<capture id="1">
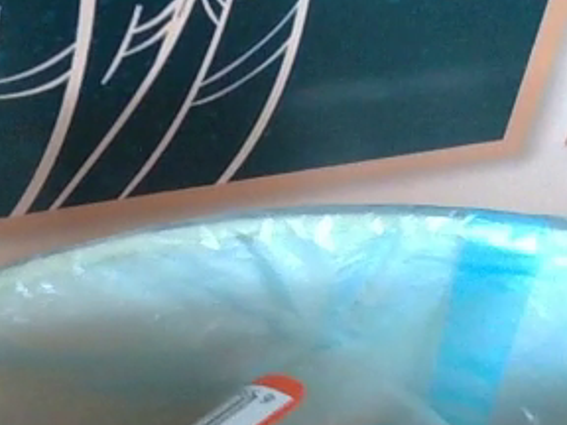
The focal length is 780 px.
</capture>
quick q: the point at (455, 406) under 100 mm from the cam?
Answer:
Nope
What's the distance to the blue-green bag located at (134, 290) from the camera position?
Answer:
116 mm
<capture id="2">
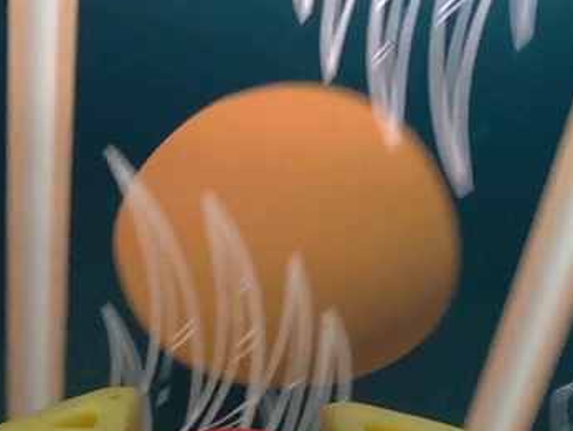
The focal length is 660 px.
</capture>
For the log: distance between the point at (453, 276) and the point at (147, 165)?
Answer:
218 mm
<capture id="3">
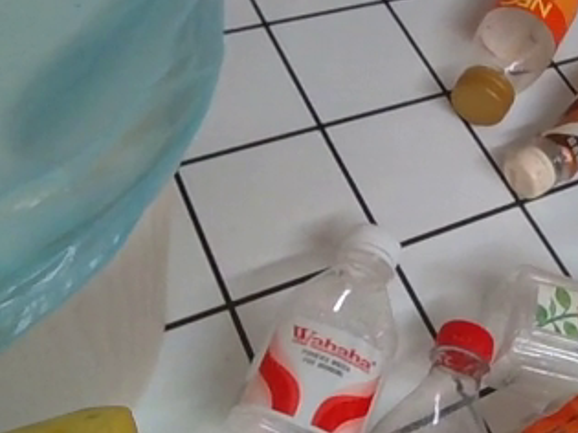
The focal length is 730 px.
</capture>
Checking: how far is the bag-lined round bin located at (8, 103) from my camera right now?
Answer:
126 mm
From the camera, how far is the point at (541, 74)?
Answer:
529 mm
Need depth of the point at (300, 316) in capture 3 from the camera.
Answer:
350 mm
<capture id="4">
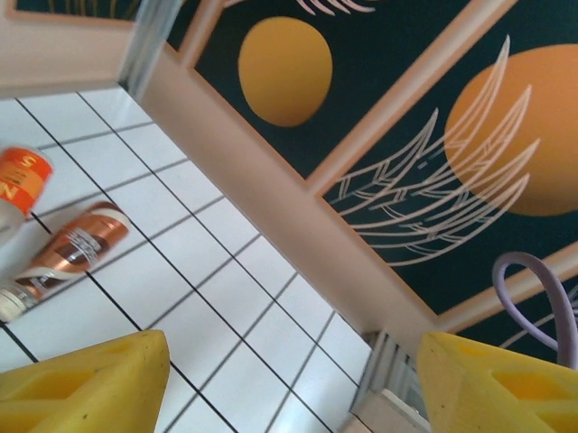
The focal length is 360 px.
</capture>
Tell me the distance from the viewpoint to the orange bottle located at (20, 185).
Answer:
400 mm
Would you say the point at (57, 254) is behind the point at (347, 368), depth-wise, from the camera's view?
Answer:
Nope
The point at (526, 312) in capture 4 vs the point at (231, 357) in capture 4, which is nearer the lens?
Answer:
The point at (231, 357) in capture 4
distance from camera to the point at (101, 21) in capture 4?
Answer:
596 mm
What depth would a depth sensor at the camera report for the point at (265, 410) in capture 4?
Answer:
472 mm
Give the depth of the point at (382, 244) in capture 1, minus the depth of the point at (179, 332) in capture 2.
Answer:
-356 mm
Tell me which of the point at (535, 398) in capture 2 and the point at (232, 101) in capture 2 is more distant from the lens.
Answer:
The point at (535, 398) in capture 2
